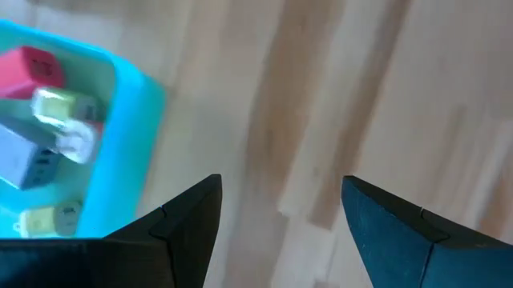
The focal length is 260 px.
How far ahead of the fingertips, along the approach axis, is the pink plug block located at 30,71 in inches? Reply in plain English.
The approach-axis offset between the TCP and the pink plug block located at 30,71 is 4.7 in.

Which horizontal and vertical shift centers the end effector on the pink plug block located at 30,71 in inches? Reply in plain English.
Depth aside, aligning with the pink plug block located at 30,71 needs a move of 7.7 in left and 1.6 in up.

